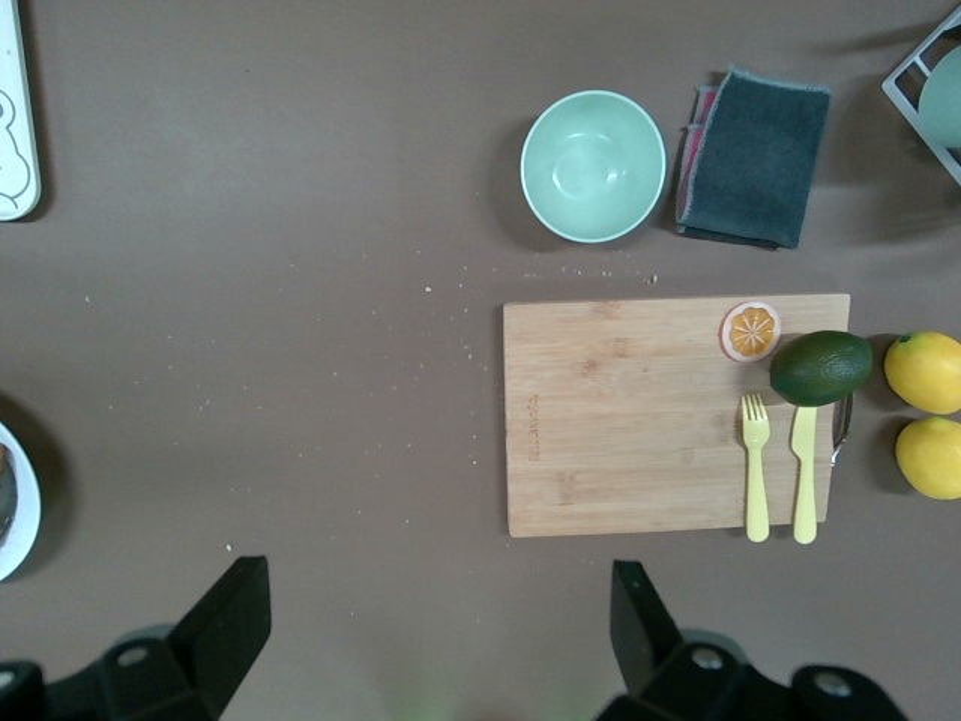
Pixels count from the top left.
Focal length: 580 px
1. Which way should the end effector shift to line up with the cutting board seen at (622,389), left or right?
right
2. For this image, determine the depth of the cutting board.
0.558 m
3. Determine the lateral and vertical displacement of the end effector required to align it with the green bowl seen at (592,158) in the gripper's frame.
0.110 m to the right, 0.198 m up
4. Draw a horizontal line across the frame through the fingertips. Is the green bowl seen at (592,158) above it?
yes
